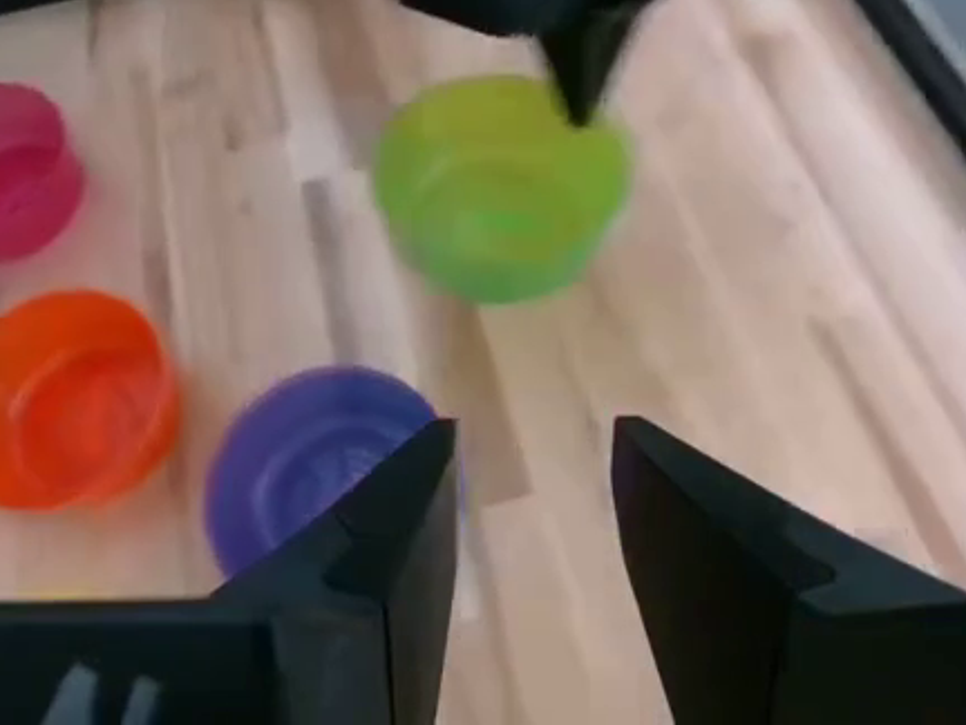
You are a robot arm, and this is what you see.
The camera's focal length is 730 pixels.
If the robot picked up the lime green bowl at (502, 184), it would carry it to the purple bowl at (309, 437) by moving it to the left in the frame.
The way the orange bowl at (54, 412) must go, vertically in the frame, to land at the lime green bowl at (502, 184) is up.
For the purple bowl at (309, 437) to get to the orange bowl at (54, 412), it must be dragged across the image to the left.
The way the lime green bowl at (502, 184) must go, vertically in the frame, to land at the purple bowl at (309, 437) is down.
